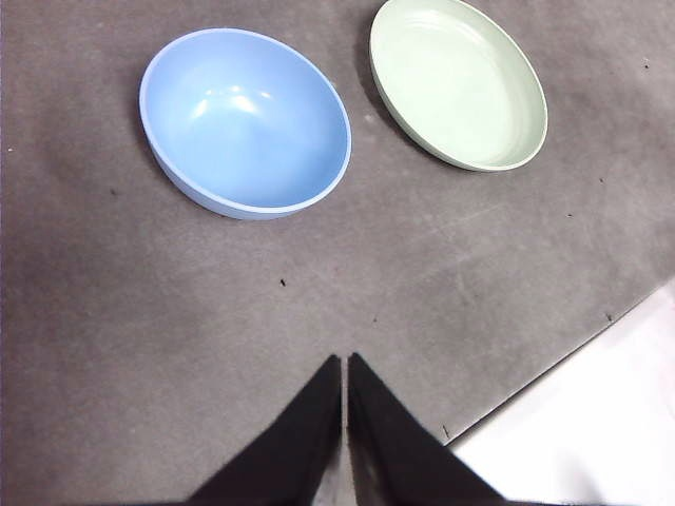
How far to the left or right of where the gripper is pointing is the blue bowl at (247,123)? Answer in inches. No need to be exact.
3 inches left
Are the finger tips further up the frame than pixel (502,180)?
no
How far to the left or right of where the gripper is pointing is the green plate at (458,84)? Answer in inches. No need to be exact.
4 inches right
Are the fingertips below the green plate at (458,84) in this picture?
yes
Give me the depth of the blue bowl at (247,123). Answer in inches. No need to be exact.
14 inches
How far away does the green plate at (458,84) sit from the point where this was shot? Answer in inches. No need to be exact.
19 inches
